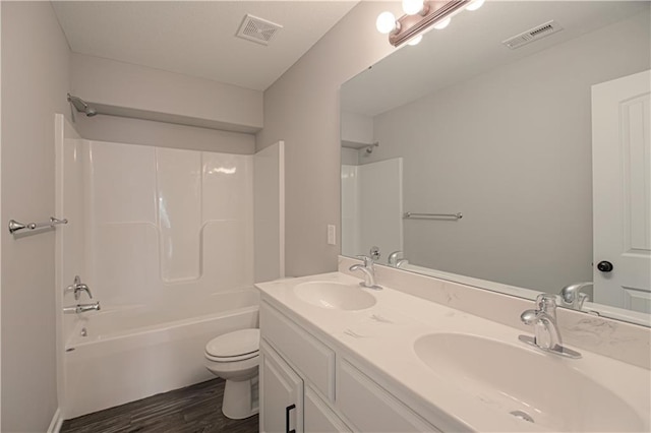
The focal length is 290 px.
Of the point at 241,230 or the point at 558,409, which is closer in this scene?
the point at 558,409

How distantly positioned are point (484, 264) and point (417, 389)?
639 millimetres

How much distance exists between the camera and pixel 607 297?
0.78 m

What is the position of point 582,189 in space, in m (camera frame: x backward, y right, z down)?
(-0.83, 0.74, -0.08)

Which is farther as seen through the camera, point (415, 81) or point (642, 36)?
point (415, 81)

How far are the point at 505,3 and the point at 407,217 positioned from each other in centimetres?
89

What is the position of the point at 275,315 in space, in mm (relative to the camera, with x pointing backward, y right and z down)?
(-1283, -226, 445)

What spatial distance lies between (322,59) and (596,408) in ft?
6.70

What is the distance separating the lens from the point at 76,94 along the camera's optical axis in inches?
80.7

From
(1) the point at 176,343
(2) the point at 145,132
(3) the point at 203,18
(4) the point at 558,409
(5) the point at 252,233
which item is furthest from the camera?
(5) the point at 252,233

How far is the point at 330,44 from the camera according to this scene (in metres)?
1.84

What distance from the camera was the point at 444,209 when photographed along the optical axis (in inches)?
48.3

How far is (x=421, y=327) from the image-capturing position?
0.91 metres

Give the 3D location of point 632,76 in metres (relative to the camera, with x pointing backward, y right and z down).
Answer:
(-0.73, 0.79, -0.36)

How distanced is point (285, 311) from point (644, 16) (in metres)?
1.39

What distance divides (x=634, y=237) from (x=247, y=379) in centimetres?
197

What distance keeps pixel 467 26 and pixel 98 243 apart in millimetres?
2867

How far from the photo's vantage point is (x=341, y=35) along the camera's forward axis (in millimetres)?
1739

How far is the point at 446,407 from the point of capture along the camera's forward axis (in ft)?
1.79

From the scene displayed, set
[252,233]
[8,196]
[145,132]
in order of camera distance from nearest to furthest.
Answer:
[8,196], [145,132], [252,233]

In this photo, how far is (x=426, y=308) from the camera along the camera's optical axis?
43.4 inches

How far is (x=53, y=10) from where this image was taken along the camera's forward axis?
5.33ft

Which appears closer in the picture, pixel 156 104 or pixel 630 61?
pixel 630 61
